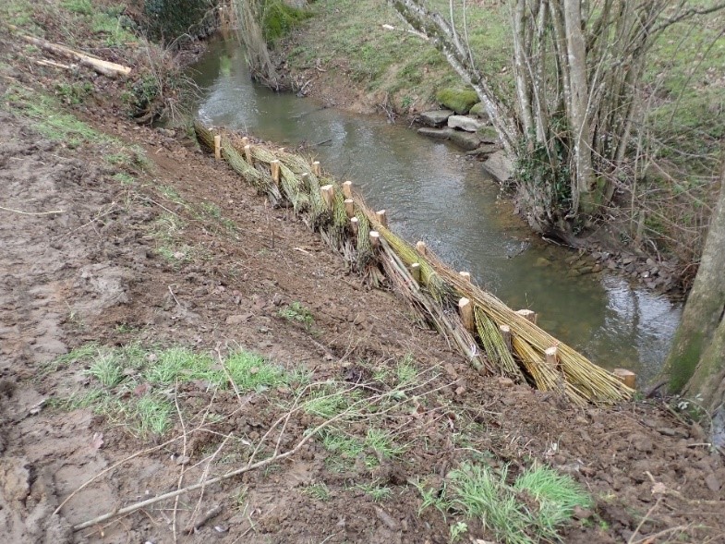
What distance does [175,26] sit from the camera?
16.4m

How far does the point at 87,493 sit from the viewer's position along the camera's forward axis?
2.29m

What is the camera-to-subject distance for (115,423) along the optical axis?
2684 millimetres

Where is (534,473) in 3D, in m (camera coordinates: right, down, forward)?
(0.90, 1.06, 2.64)

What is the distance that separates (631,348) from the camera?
5.27 metres

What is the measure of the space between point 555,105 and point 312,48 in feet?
36.2

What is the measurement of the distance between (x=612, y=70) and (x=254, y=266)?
15.6 ft

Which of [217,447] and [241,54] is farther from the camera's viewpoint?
[241,54]

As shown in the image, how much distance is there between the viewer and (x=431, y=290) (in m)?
4.88

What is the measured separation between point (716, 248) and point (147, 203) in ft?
16.7

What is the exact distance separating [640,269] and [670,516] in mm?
4380

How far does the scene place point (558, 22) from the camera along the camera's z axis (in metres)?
5.87

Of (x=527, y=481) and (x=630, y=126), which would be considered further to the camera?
(x=630, y=126)

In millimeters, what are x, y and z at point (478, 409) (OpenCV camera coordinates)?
(788, 931, 3400)

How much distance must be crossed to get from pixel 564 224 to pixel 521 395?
157 inches

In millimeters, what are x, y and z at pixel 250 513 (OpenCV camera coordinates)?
(-508, 1100, 2283)

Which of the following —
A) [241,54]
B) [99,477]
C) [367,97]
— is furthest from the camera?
[241,54]

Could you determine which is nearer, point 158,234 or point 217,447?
point 217,447

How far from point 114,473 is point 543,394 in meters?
2.88

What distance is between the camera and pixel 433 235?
7457mm

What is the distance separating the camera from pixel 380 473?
8.44 ft

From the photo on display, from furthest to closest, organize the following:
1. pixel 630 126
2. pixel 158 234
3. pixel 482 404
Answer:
pixel 630 126
pixel 158 234
pixel 482 404

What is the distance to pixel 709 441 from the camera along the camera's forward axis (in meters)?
3.29
